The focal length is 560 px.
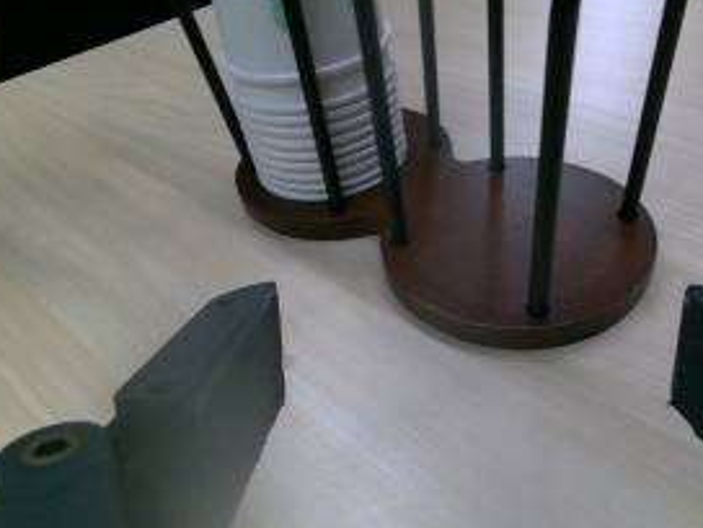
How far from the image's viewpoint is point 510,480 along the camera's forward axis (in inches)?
5.95

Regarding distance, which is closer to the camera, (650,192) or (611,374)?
(611,374)

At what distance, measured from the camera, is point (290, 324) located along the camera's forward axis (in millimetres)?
215

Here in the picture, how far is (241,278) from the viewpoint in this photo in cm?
24.1

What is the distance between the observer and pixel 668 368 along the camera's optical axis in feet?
0.55

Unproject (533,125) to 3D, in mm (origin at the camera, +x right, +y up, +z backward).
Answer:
(99, 75, -297)

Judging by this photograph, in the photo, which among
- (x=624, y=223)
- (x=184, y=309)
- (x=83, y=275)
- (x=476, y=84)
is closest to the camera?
(x=624, y=223)

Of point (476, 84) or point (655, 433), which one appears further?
point (476, 84)

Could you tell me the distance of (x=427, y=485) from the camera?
0.16 metres

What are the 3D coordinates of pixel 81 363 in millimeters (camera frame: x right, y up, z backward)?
(-98, -37, -221)

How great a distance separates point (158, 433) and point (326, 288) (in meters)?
0.16

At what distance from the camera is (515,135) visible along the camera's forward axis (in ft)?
0.95

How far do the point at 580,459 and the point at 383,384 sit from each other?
2.59 inches

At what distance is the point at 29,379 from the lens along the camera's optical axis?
0.22 metres

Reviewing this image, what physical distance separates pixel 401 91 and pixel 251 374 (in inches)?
11.73

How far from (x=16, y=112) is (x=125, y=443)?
42.6 cm

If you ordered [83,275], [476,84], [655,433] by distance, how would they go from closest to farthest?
[655,433] < [83,275] < [476,84]

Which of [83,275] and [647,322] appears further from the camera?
[83,275]

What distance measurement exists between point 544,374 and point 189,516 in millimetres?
132

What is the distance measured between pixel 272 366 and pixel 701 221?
20.0 cm

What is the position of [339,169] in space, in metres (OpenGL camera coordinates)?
(-0.004, 0.040, -0.241)

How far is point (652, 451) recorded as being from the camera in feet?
0.48

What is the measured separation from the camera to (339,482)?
162mm
